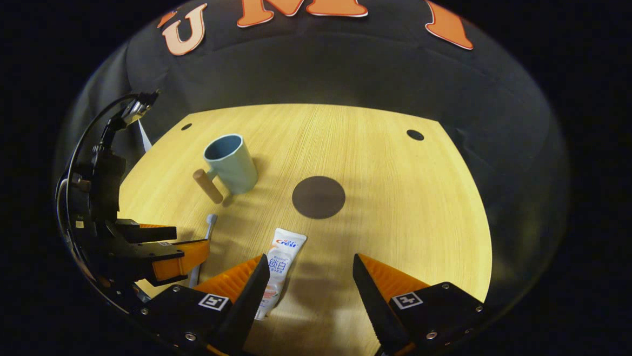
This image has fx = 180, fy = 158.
the spot at (303, 112) camera depth	47.9 cm
the spot at (261, 190) camera depth	28.6 cm
the spot at (365, 124) camera depth	42.7 cm
the spot at (312, 250) camera depth	21.4 cm
the spot at (394, 302) camera depth	6.0 cm
